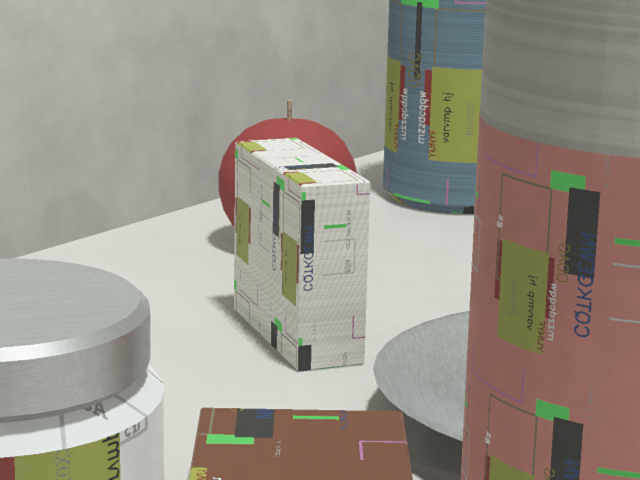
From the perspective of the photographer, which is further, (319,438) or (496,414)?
(319,438)

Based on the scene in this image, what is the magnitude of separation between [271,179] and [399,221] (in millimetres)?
232

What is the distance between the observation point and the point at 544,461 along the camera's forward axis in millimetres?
369

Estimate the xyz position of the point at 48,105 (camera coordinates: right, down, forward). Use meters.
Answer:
(-0.183, -0.091, 1.073)

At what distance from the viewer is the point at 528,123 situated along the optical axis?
356mm

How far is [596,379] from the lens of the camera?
357mm

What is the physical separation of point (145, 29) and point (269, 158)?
488mm

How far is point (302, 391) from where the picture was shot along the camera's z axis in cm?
63.2

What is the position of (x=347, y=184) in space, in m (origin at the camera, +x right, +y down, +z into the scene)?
(0.011, -0.022, 0.638)

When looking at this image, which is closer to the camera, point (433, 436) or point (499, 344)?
point (499, 344)

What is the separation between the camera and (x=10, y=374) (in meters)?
0.30

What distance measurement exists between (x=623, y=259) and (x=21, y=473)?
0.14 meters

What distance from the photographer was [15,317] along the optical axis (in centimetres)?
31.4

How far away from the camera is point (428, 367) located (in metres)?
0.62

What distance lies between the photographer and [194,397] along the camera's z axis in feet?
2.04

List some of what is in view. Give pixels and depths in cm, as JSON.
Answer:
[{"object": "box", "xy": [301, 252], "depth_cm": 63.9}]

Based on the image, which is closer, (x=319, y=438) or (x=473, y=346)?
(x=473, y=346)

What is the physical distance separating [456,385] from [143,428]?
0.31 m
